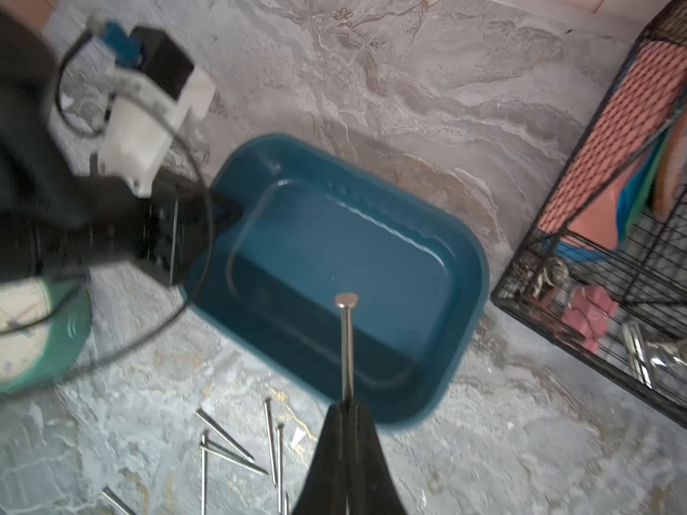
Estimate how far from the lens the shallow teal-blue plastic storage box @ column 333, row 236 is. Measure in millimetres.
approximately 302 millimetres
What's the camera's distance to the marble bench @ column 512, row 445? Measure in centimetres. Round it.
approximately 25 centimetres
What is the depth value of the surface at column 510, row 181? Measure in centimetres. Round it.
approximately 28 centimetres
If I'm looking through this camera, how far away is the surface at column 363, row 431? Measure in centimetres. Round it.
approximately 8 centimetres
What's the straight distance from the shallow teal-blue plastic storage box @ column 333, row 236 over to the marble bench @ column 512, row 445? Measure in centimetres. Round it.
approximately 24 centimetres
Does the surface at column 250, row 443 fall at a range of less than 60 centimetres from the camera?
yes
